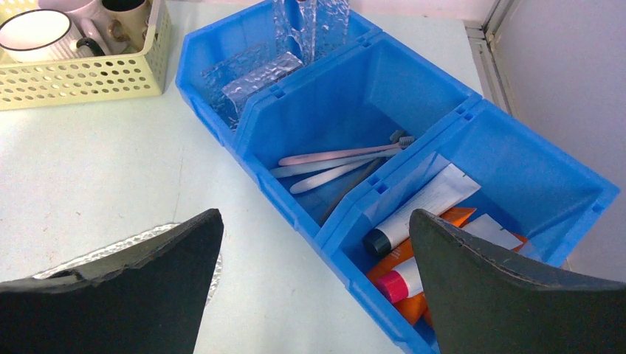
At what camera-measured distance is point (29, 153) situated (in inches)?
16.99

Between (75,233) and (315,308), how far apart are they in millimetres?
299

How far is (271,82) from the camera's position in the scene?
0.361 metres

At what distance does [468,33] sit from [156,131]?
1.982ft

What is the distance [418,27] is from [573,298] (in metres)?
0.651

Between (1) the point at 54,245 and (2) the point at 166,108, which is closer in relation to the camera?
(1) the point at 54,245

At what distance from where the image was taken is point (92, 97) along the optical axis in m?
0.471

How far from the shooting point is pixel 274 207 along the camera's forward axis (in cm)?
39.8

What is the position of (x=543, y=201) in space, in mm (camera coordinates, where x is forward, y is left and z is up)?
(347, -252, -26)

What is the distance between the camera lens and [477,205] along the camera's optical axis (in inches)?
15.75

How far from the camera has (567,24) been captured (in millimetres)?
449

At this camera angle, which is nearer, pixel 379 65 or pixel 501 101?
pixel 379 65

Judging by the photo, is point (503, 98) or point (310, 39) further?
point (503, 98)

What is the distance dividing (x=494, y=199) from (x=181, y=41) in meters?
0.561

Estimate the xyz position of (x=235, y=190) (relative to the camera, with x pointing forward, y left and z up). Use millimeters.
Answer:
(410, 104, -16)

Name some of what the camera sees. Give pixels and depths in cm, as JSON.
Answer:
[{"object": "blue bin", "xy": [221, 52], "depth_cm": 43.2}]

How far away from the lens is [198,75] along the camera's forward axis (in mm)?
427

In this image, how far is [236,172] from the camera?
1.389 feet
